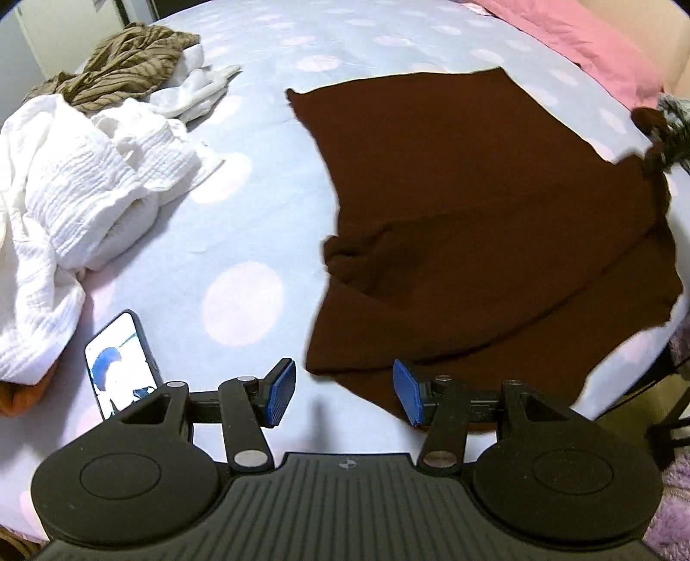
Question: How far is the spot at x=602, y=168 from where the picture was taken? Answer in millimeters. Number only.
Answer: 295

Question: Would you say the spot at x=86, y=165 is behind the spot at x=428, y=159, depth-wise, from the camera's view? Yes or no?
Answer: no

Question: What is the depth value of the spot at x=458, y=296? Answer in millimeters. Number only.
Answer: 233

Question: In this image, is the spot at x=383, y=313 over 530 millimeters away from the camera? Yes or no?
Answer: no

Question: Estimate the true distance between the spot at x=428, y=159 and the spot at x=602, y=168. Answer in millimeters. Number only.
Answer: 247

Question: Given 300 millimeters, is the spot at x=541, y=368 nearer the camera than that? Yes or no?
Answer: yes

